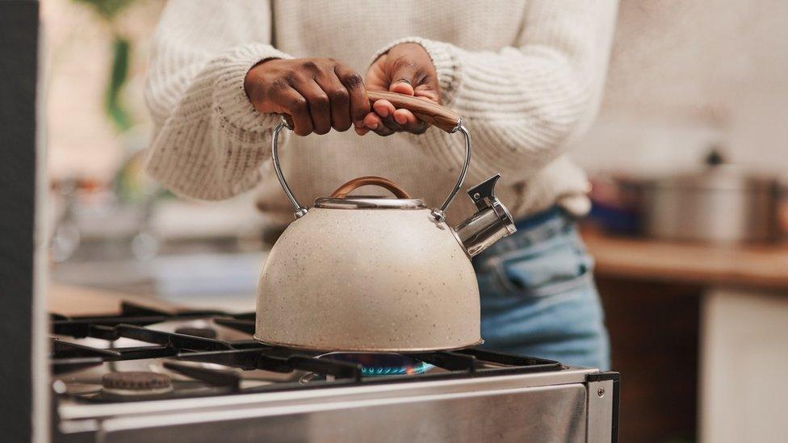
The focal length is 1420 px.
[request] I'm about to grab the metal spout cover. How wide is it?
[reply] Approximately 0.04 m.
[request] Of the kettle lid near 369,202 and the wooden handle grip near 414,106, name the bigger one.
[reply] The wooden handle grip wins.
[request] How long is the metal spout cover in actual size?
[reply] Maybe 0.08 m.
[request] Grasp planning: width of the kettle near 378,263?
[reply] Probably around 0.23 m.
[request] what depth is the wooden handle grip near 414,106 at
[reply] 1.22 m or so.
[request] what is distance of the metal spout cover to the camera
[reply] I'd say 1.28 m.
